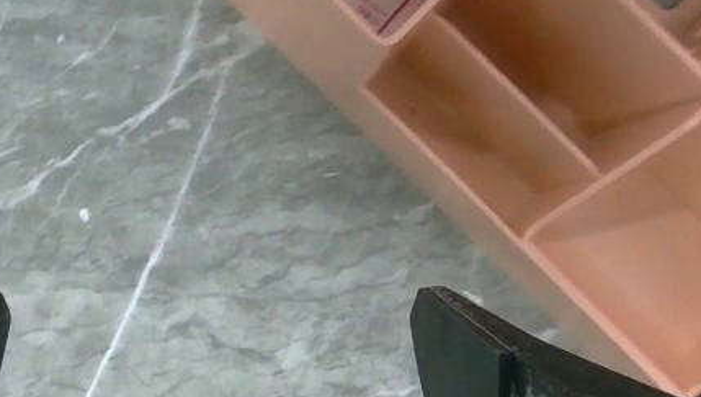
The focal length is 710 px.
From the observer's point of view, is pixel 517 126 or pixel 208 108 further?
pixel 208 108

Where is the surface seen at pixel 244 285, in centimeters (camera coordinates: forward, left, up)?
(28.8, 4.4, -3.6)

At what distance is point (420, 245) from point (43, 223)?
0.157 m

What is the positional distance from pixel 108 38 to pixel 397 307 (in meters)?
0.165

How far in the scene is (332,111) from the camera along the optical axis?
30.1cm

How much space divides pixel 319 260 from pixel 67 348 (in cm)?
11.0

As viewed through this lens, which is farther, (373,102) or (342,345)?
(342,345)

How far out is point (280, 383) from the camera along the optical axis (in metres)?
0.287

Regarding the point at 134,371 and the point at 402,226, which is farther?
the point at 402,226

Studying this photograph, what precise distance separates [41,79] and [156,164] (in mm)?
61

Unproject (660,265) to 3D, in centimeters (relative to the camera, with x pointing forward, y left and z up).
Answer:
(29.1, -11.6, -2.6)

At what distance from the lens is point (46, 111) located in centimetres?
28.2

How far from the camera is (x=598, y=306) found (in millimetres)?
285

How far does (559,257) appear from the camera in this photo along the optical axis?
0.930 feet

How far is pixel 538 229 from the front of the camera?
26.5cm

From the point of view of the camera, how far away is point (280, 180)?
0.967 ft

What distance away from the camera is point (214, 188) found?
290mm

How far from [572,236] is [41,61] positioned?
224 mm

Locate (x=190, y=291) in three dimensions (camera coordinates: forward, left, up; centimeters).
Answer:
(28.5, 6.6, -3.8)

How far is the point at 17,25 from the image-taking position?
28.3 cm

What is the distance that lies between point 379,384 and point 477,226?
2.97 inches
